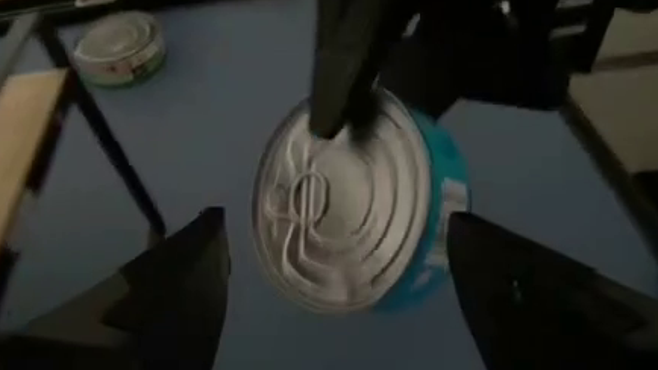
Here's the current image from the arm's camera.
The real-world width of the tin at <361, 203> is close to 0.084 meters.
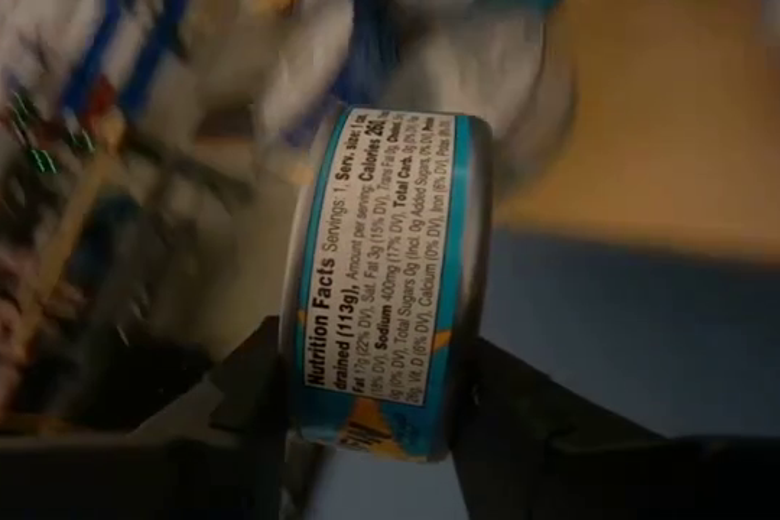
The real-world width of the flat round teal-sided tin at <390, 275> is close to 0.031 meters.
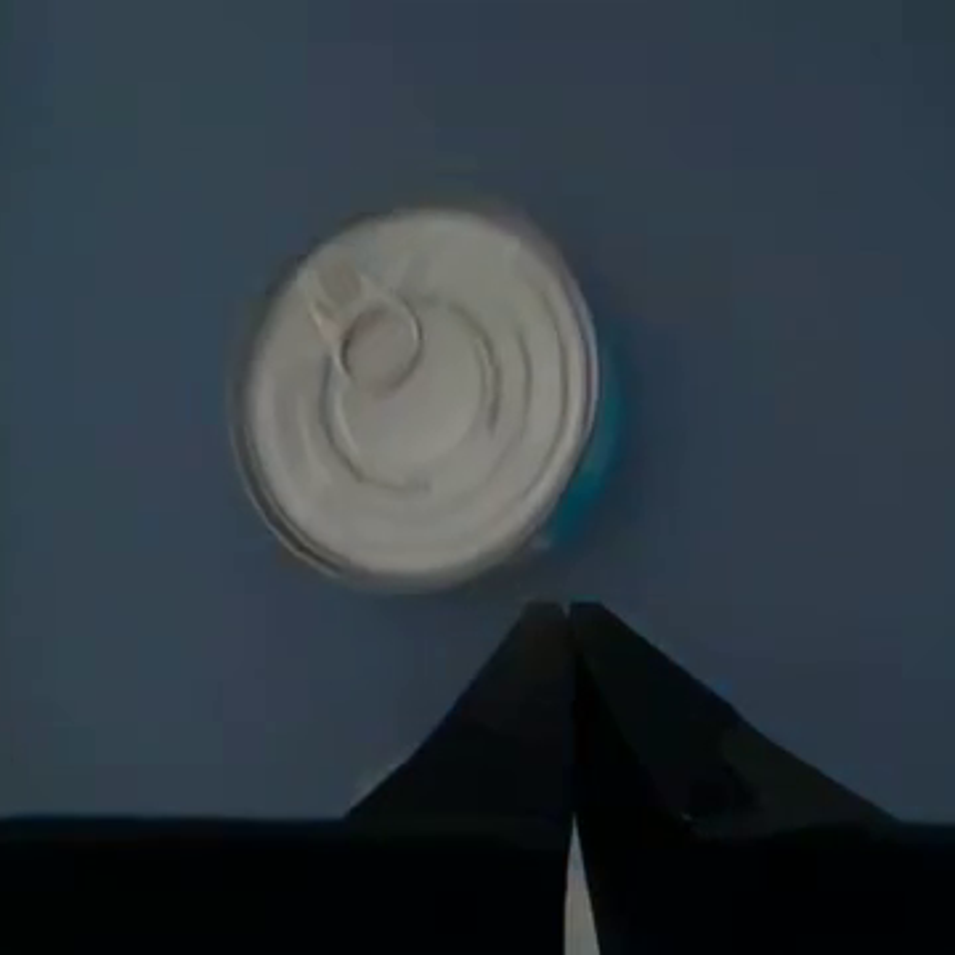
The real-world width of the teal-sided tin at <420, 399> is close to 0.081 meters.
